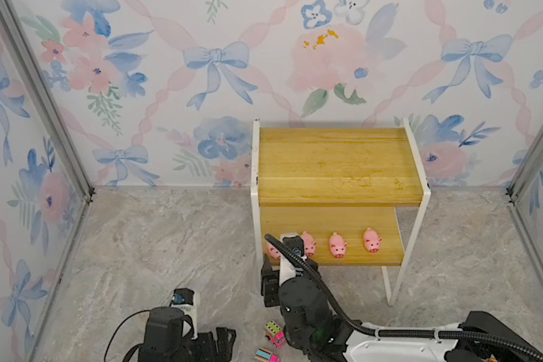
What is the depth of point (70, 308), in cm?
100.2
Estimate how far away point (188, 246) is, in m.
1.108
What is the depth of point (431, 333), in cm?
54.1
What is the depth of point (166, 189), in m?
1.240
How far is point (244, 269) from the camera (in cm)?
106.4
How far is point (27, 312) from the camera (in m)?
0.995
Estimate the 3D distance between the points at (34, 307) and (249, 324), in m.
0.490
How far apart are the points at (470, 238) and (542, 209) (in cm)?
22.3
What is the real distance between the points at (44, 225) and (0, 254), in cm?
18.1
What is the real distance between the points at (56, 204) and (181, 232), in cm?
31.7
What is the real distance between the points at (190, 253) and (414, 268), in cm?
54.1
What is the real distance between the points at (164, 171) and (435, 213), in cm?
73.0
